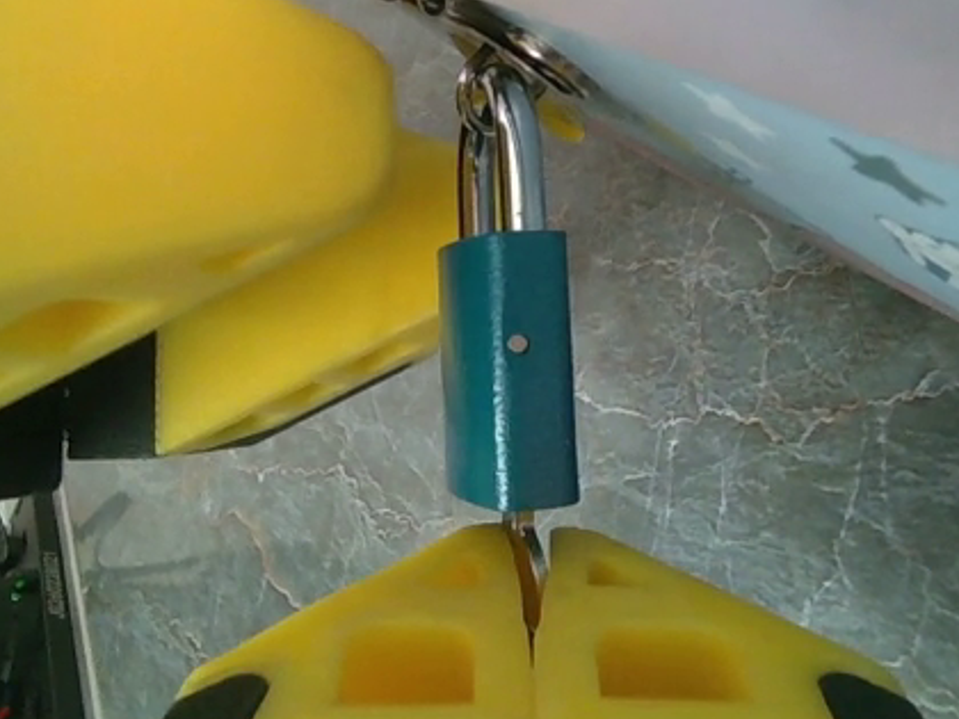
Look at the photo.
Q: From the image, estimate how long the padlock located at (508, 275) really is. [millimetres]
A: Estimated 44 mm.
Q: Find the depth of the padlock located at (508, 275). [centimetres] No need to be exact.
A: 8 cm.
